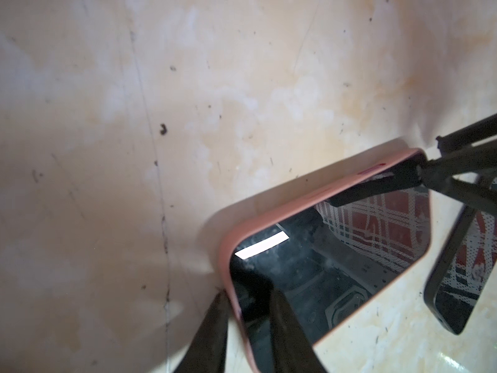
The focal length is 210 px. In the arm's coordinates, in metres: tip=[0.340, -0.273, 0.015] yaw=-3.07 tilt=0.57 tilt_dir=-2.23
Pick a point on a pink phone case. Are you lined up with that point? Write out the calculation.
Pink phone case: pixel (255, 224)
Where the gripper would land: (246, 305)
Error right in the picture ≈ 0.004 m
Error up in the picture ≈ 0.035 m
Picture right, in the arm's axes = (cos(yaw), sin(yaw)) = (cos(-3.07), sin(-3.07)) = (-0.997, -0.072)
Picture up, in the arm's axes = (-sin(yaw), cos(yaw)) = (0.072, -0.997)
Move = error right × picture right + error up × picture up = 0.004 × (-0.997, -0.072) + 0.035 × (0.072, -0.997) = (-0.001, -0.035) m
New position = tip + move = (0.340, -0.273) + (-0.001, -0.035) = (0.339, -0.308) m
Length of the move = √((-0.001)² + (-0.035)²) = 0.035 m
Lined up (within 0.02 m)? 0.035 ≥ 0.02, so no
